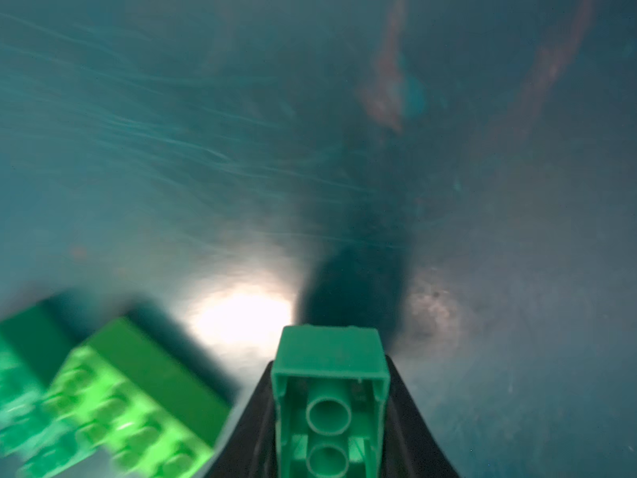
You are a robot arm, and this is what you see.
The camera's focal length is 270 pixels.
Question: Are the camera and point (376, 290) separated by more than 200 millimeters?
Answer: nope

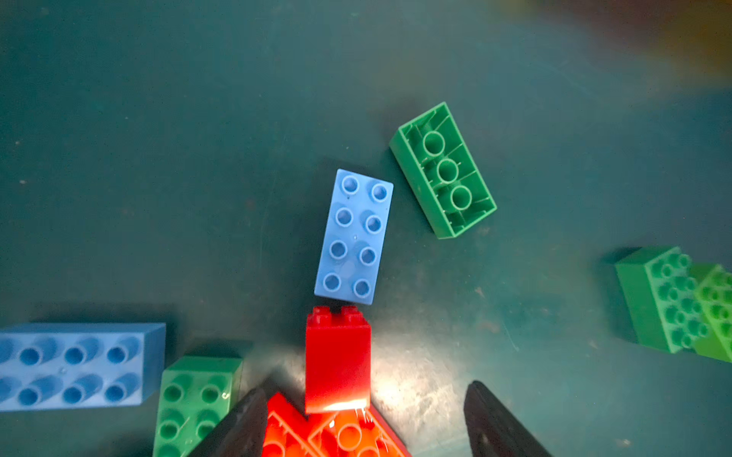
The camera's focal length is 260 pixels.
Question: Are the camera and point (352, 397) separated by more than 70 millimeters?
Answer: yep

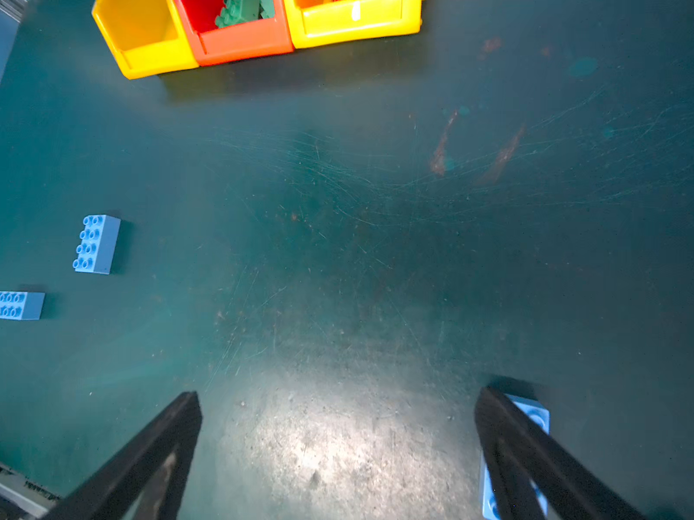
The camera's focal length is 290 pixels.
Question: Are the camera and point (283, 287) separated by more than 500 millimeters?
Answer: nope

